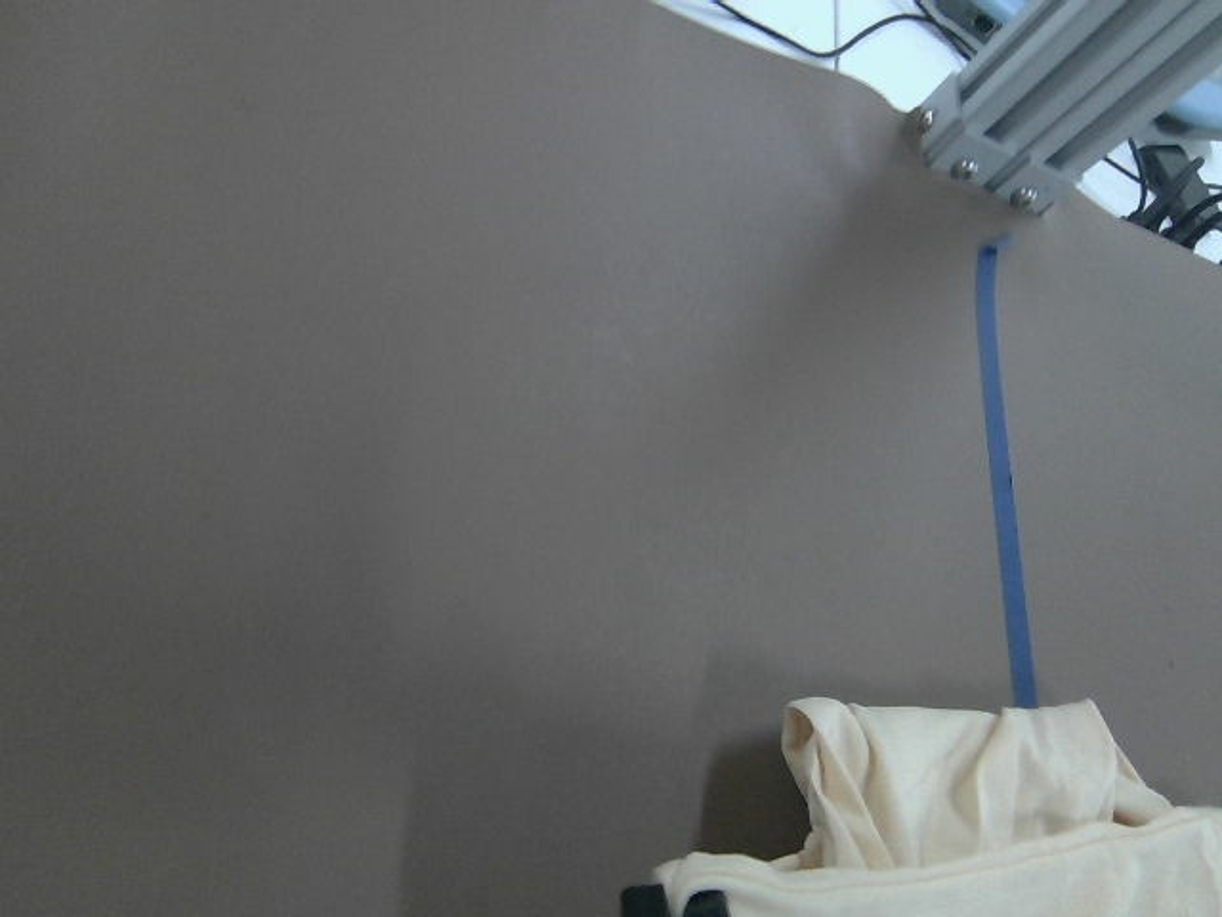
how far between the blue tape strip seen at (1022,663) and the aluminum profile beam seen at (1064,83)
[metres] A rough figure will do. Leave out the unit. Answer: 0.20
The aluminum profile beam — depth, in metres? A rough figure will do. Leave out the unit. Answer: 0.31
